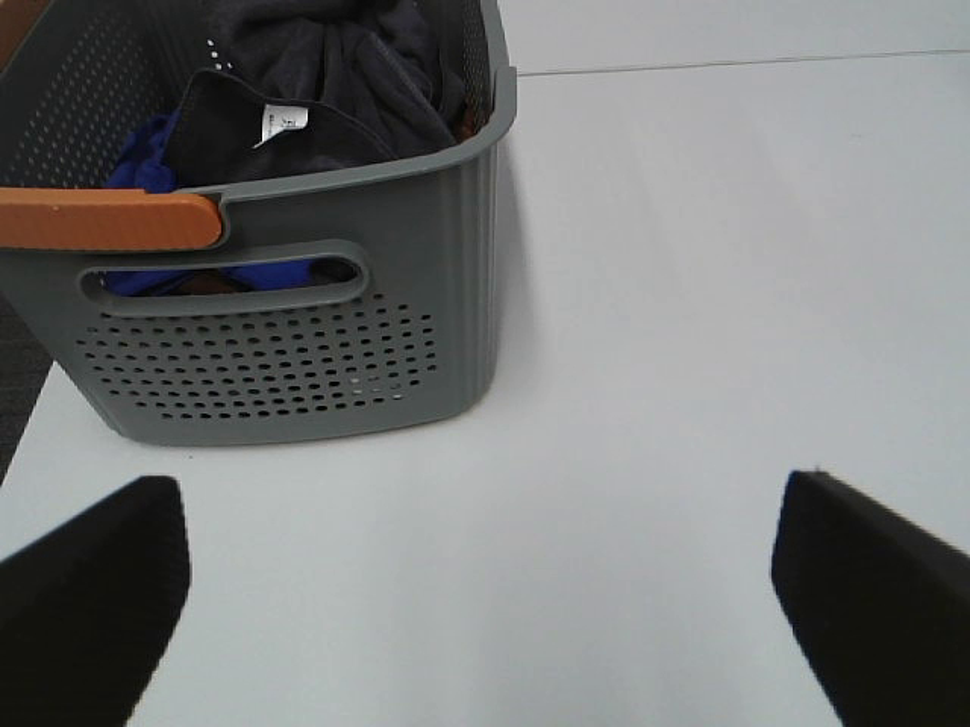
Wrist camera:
Prompt: In this picture, how far from the camera is the orange handle at pixel column 114, row 220? Measure in mm. Number only.
Response: 280

Prompt: Check whether the towel at pixel column 341, row 84 lies right of the TCP. True or false?
Response: False

Prompt: distance left right from fingers to the orange handle at pixel column 114, row 220? Measure in mm. Number only. Positive means right.
Response: -134

Prompt: Along the approach axis only, how far from the fingertips to the towel at pixel column 341, row 84? Measure in mm. Number only.
Response: 435

Prompt: What distance is the grey perforated basket at pixel column 290, row 341 from the robot's fingertips? Measure in mm. Number only.
Response: 254

